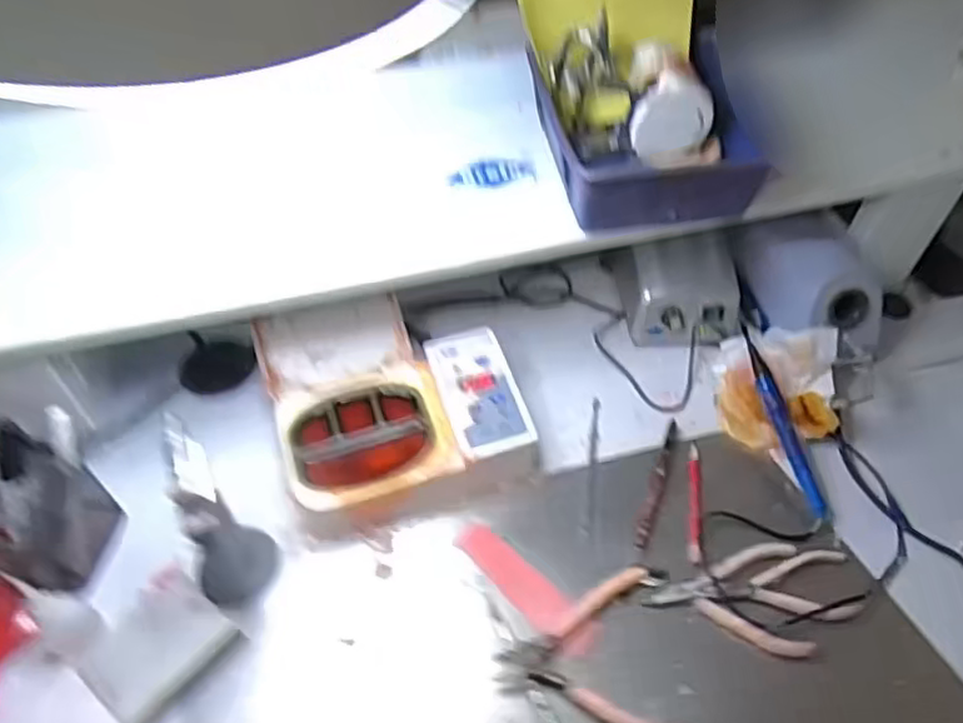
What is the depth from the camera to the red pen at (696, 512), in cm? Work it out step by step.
Edge pixels: (693, 443), (695, 566)
True size parallel to the image plane ≈ 10.1 cm
Size in the image = √((695 − 693)² + (566 − 443)²) = 123 px
Focal length ≈ 750 px
Distance = focal length × true size / size in the image = 750 × 10.1 / 123 = 61.6 cm
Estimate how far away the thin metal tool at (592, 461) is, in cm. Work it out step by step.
Edge pixels: (594, 396), (587, 543)
True size parallel to the image plane ≈ 12.5 cm
Size in the image = √((594 − 587)² + (543 − 396)²) = 147 px
Distance = focal length × true size / size in the image = 750 × 12.5 / 147 = 63.8 cm
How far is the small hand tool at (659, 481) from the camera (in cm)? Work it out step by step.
Edge pixels: (676, 419), (636, 560)
True size parallel to the image plane ≈ 12.2 cm
Size in the image = √((676 − 636)² + (560 − 419)²) = 147 px
Distance = focal length × true size / size in the image = 750 × 12.2 / 147 = 62.2 cm
